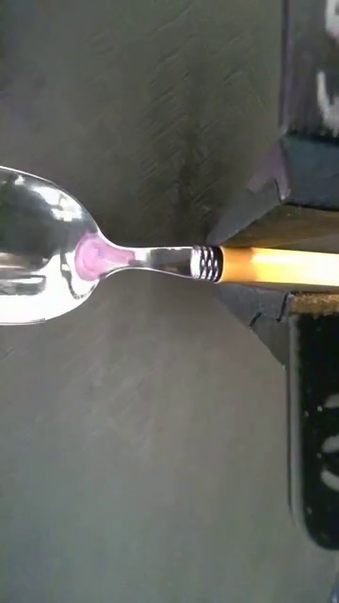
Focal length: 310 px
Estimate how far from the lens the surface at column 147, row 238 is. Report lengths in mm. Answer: I'd estimate 115 millimetres.
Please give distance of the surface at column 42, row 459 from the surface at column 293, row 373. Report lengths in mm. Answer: Just about 133 millimetres.
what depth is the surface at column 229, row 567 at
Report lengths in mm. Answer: 171 millimetres, roughly.
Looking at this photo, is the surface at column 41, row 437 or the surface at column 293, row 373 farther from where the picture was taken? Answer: The surface at column 41, row 437.
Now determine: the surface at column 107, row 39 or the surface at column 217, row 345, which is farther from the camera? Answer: My answer is the surface at column 217, row 345.
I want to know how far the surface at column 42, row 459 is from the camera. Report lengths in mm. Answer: I'd estimate 130 millimetres.
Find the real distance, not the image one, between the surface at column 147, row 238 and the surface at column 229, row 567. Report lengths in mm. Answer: The distance is about 189 millimetres.
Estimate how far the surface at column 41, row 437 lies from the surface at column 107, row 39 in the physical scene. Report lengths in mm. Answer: Looks like 149 millimetres.
